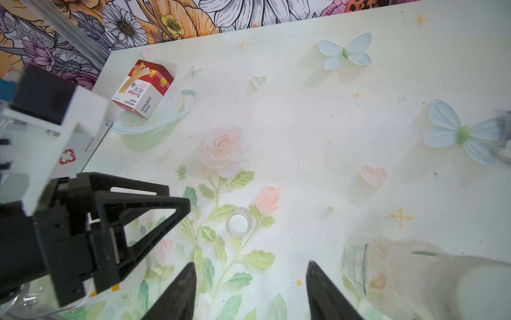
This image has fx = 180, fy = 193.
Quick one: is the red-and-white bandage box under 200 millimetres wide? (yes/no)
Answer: Yes
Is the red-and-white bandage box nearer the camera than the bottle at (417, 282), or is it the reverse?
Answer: The bottle
